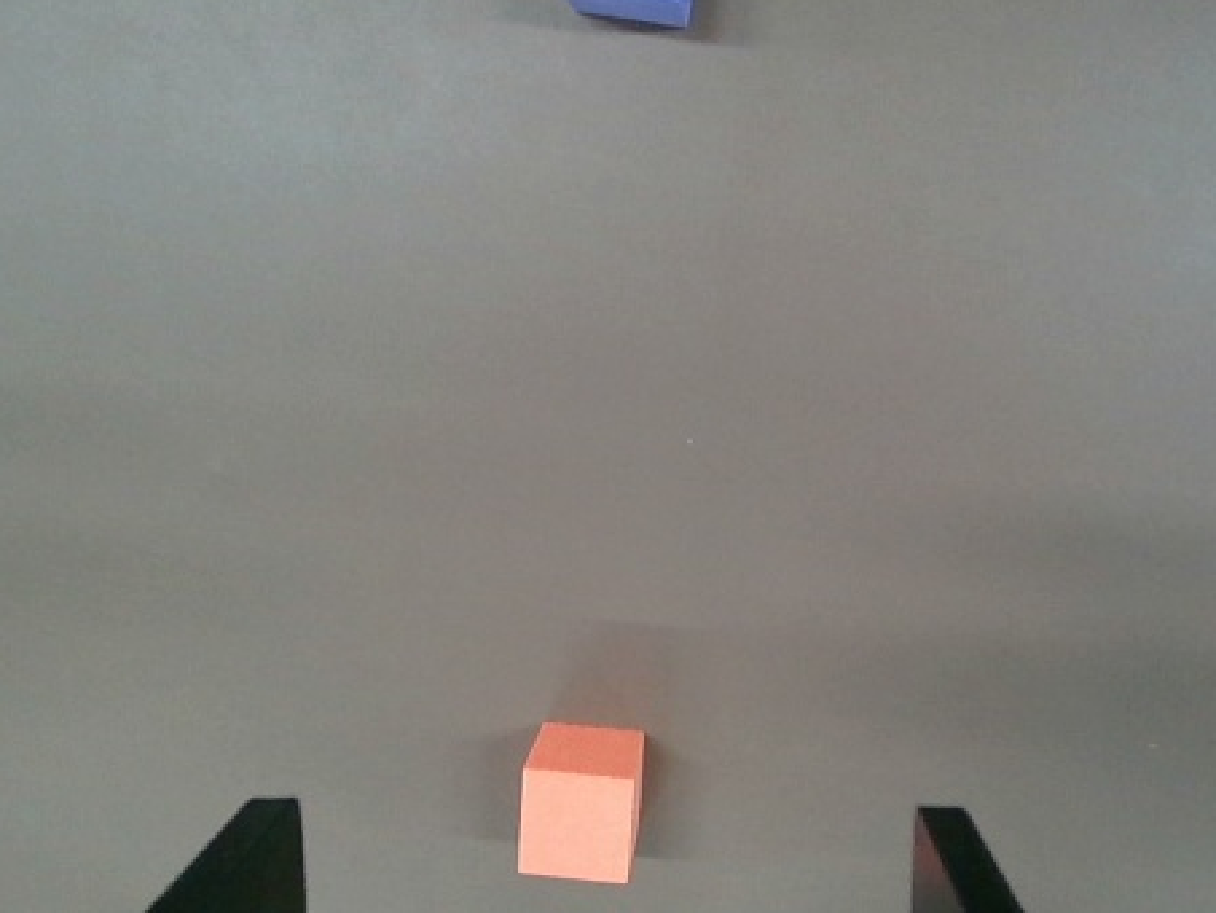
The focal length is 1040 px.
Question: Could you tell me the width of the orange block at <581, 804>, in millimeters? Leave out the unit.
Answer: 64

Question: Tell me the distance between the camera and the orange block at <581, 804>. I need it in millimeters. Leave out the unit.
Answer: 560

